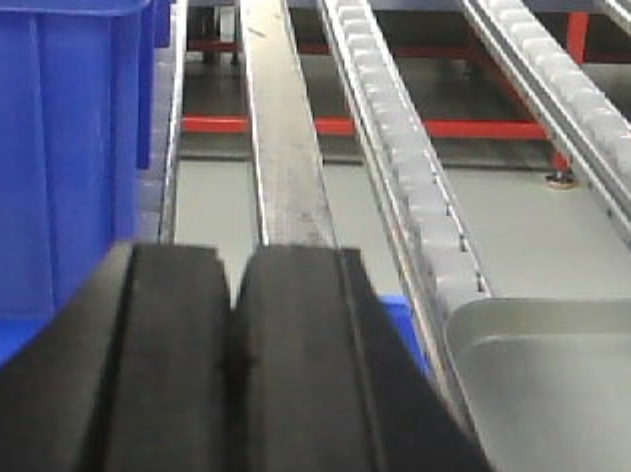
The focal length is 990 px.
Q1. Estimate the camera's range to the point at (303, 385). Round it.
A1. Roughly 4 in.

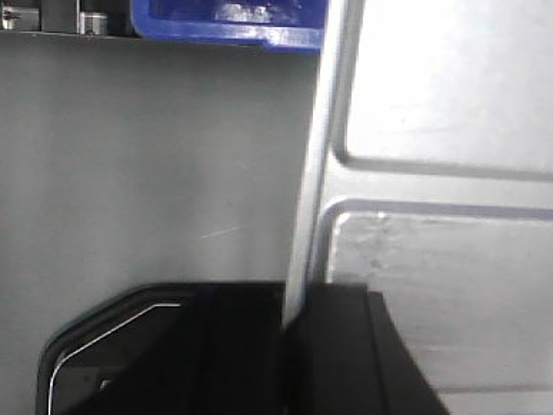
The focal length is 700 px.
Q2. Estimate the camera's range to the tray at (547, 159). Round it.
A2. Roughly 6 in.

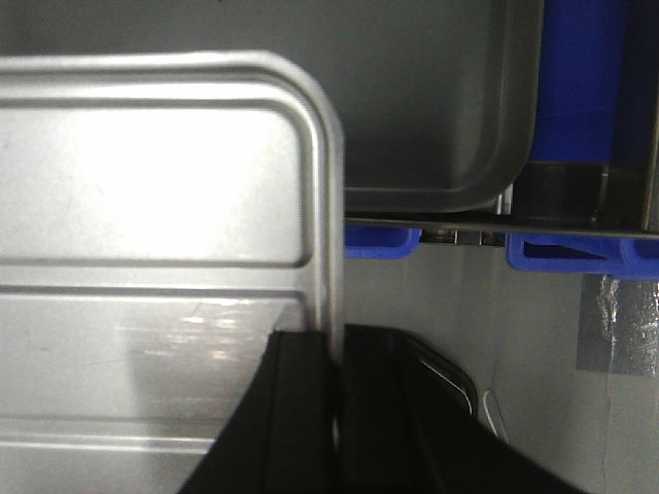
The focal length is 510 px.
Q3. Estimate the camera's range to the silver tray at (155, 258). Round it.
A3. Roughly 5 in.

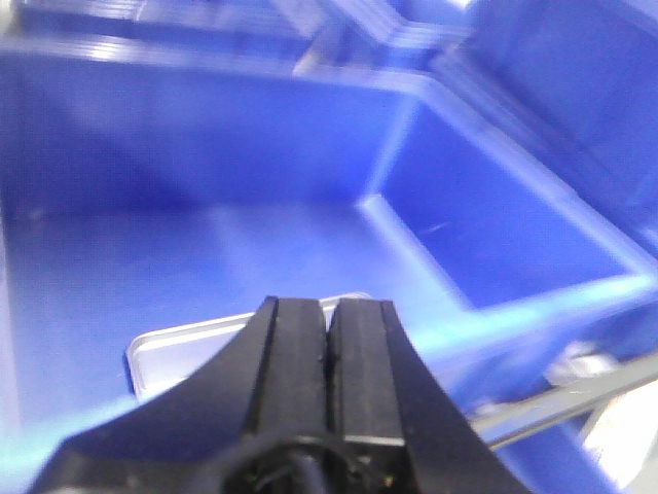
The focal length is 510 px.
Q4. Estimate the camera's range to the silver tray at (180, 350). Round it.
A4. Roughly 17 in.

